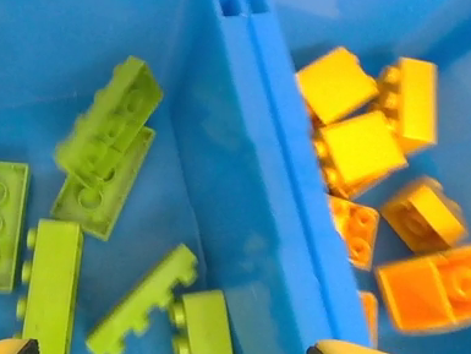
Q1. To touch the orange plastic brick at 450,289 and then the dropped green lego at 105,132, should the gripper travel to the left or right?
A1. Left

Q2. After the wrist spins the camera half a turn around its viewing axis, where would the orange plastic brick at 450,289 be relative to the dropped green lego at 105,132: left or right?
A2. Left

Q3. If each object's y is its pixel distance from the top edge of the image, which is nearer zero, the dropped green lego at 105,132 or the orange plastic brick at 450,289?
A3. The dropped green lego

